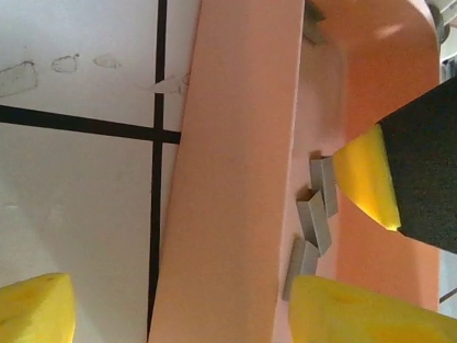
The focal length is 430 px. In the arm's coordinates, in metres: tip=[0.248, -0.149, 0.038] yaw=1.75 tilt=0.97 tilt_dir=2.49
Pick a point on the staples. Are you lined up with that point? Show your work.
Staples: pixel (316, 218)
Where the gripper would land if it went straight down: (100, 278)
Offset right in the picture ≈ 0.108 m
Offset up in the picture ≈ 0.011 m
Picture right, in the arm's axes = (cos(yaw), sin(yaw)) = (cos(1.75), sin(1.75)) = (-0.178, 0.984)
Picture up, in the arm's axes = (-sin(yaw), cos(yaw)) = (-0.984, -0.178)
Move = offset right * picture right + offset up * picture up = 0.108 * (-0.178, 0.984) + 0.011 * (-0.984, -0.178) = (-0.030, 0.104) m
Target = tip + move = (0.248, -0.149) + (-0.030, 0.104) = (0.218, -0.045) m
Length of the move = sqrt((-0.030)^2 + 0.104^2) = 0.108 m
Lined up (within 0.02 m)? 0.108 >= 0.02, so no
